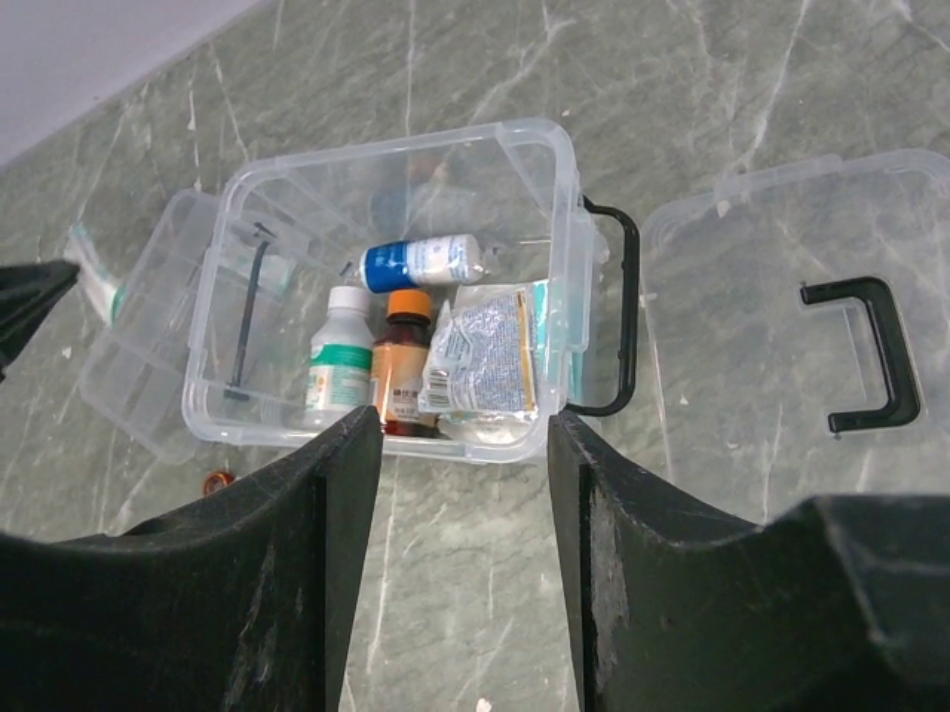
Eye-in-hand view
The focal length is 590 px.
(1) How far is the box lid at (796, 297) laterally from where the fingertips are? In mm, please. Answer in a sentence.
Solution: The lateral shift required before the jaws line up with the box lid at (796, 297) is 180 millimetres to the right.
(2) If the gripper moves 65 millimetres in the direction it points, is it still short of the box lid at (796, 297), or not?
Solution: Yes
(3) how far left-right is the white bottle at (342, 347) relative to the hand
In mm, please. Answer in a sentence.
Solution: With respect to the gripper tips, the lateral displacement of the white bottle at (342, 347) is 93 millimetres to the left.
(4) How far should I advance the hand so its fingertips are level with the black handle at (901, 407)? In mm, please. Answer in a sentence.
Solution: Along the tool axis, the black handle at (901, 407) sits beyond the tool tip by 77 millimetres.
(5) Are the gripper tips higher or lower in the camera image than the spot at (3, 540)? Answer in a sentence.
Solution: In the camera image, the gripper tips appear higher than the spot at (3, 540).
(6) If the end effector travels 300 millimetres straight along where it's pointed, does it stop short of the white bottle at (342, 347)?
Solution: No
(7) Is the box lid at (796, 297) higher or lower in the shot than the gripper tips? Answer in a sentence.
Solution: In the shot, the box lid at (796, 297) appears higher than the gripper tips.
